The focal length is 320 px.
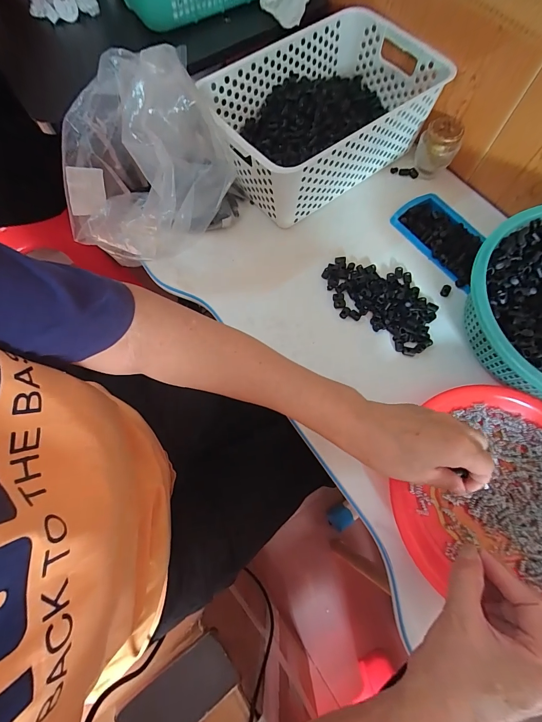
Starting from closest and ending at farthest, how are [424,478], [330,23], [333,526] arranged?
1. [424,478]
2. [330,23]
3. [333,526]

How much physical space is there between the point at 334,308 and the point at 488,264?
0.592ft

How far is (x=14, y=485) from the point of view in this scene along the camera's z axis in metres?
0.191

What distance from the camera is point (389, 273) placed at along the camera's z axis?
1.478 feet

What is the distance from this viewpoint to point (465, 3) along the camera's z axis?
1.815 feet

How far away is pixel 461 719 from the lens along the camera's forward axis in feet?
0.647

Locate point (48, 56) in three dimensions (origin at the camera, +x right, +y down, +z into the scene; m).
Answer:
(-0.407, -0.558, 0.585)

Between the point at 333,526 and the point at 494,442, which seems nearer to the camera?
the point at 494,442

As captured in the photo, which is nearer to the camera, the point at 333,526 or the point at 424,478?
the point at 424,478

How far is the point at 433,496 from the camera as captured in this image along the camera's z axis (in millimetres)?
349

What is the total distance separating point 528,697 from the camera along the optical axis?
0.641 ft

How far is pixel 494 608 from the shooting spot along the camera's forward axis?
249mm

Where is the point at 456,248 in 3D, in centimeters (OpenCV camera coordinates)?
(26.7, -16.3, 46.2)

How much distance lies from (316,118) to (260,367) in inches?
17.20

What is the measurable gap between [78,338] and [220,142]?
0.325 m

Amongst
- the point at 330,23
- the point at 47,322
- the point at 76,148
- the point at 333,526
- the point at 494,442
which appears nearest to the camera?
the point at 47,322

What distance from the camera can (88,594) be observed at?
8.27 inches

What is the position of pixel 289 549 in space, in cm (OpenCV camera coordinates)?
(5.4, 56.2, 95.3)

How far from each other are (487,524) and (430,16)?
865 millimetres

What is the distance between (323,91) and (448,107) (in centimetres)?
19.8

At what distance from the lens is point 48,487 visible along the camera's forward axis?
210 mm

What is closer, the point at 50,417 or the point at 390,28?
the point at 50,417

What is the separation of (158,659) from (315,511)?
0.595m
